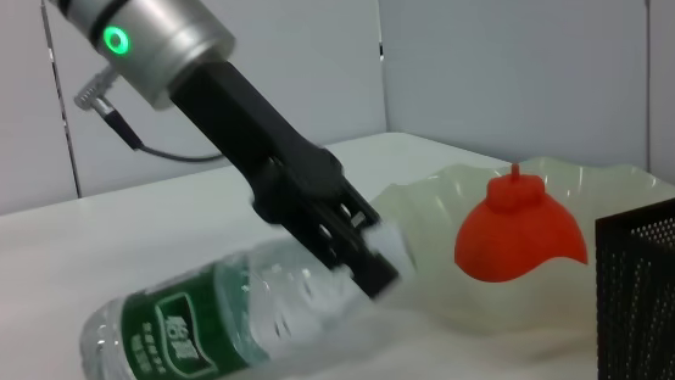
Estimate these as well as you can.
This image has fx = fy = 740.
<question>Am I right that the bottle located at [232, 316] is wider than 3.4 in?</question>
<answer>no</answer>
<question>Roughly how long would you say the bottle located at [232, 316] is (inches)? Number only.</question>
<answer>5.7</answer>
